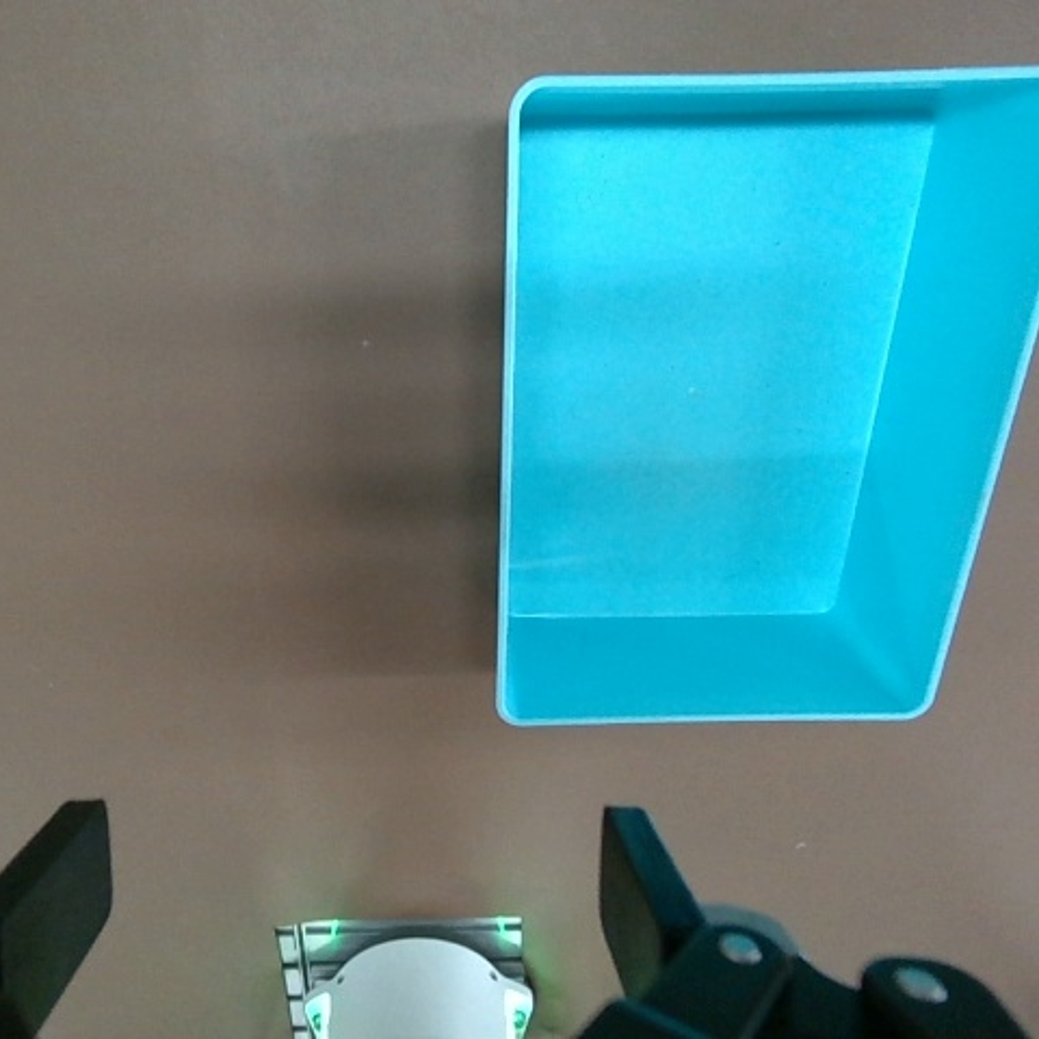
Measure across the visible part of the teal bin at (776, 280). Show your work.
Physical size ≈ 25.0 cm
Edge pixels: (505, 390), (1016, 398)
Size in pixels = √((1016 − 505)² + (398 − 390)²) = 511 px
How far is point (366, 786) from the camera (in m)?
0.607
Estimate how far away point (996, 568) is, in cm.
53.5
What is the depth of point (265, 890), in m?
0.651
